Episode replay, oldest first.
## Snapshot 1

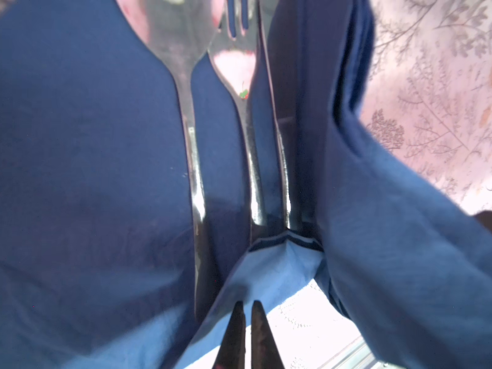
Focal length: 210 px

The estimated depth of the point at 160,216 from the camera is 8.8 centimetres.
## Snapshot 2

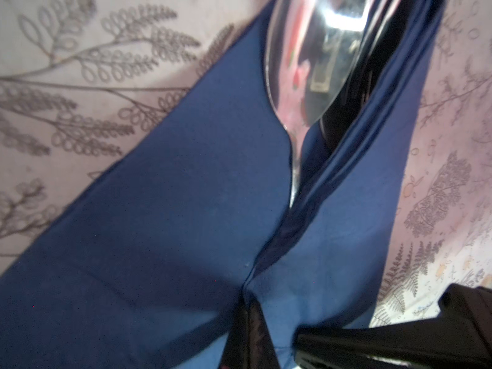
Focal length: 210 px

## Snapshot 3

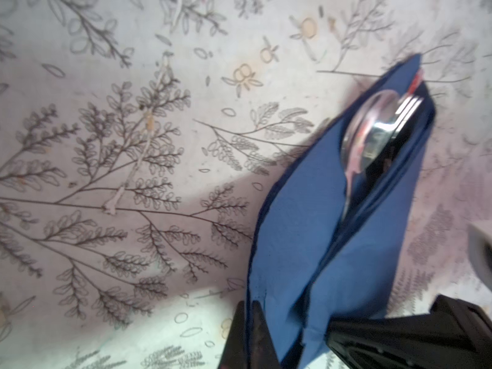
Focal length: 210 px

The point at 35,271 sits 7.7 centimetres from the camera.
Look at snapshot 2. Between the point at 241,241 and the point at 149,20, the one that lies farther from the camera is the point at 241,241.
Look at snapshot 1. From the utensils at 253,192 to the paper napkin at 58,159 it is 7.5 centimetres.
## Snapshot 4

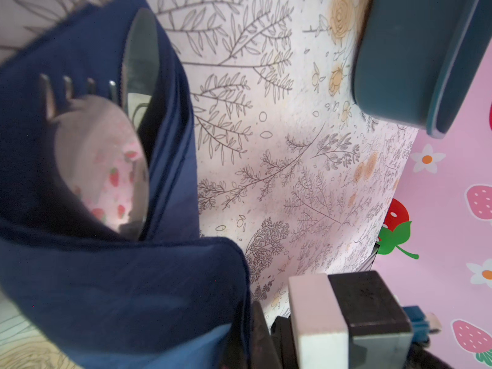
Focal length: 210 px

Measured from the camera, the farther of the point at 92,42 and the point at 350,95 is the point at 350,95.
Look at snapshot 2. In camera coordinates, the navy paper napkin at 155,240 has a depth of 6.7 centimetres.
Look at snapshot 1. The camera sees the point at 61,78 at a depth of 6.5 centimetres.
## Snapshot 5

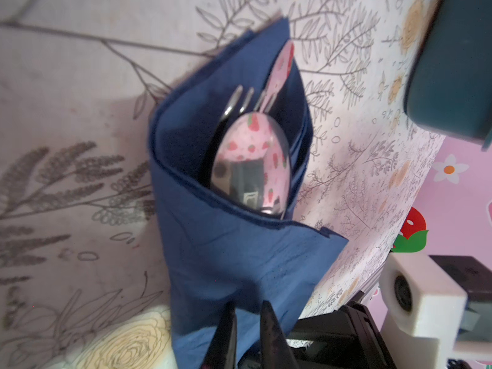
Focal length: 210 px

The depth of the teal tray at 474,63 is 14.5 centimetres.
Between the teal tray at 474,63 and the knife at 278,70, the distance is 16.5 centimetres.
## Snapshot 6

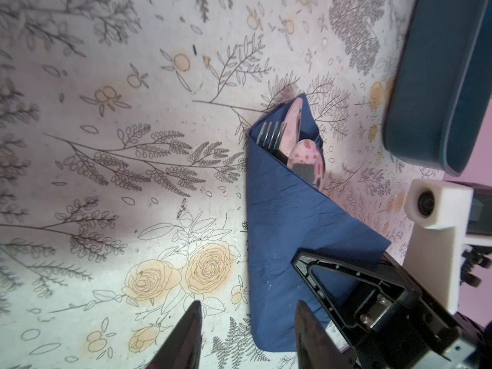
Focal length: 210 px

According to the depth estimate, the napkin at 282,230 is 15.7 centimetres from the camera.
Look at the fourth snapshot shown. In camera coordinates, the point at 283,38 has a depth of 12.0 centimetres.
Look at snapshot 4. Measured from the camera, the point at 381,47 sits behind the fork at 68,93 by 9.2 centimetres.
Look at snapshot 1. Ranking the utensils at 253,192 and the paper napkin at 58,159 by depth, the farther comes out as the utensils.
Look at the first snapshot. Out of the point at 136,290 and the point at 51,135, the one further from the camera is the point at 136,290.
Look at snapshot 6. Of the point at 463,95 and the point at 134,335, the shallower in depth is the point at 134,335.
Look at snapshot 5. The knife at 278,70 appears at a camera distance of 7.9 centimetres.
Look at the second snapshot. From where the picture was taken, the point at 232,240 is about 8.0 centimetres away.
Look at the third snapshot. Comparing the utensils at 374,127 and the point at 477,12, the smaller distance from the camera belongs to the utensils at 374,127.
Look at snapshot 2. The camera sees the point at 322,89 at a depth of 7.5 centimetres.
